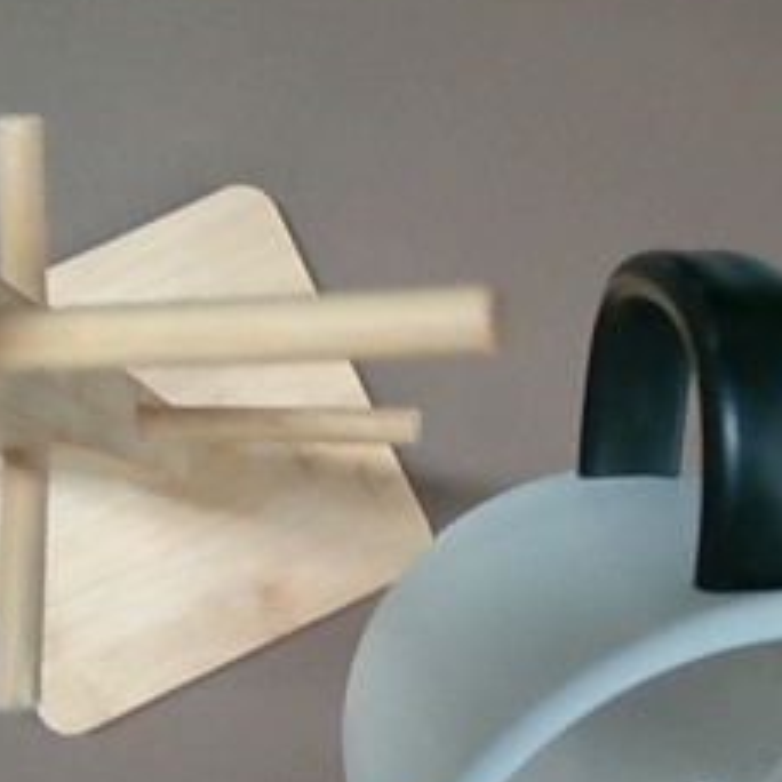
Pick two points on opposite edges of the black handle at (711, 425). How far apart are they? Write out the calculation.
Physical size ~ 3.8 cm
Opposite edges: (706, 587), (718, 255)
Size in pixels = sqrt((718 - 706)**2 + (587 - 255)**2) = 332 px
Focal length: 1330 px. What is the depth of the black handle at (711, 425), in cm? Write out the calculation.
Distance = focal length * physical size / size in pixels = 1330 * 3.8 / 332 = 15.2 cm
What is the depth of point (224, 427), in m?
0.461
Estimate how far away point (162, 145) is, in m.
0.506
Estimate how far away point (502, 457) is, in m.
0.517
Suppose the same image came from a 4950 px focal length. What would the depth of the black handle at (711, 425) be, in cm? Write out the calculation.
Distance = focal length * physical size / size in pixels = 4950 * 3.8 / 332 = 56.7 cm
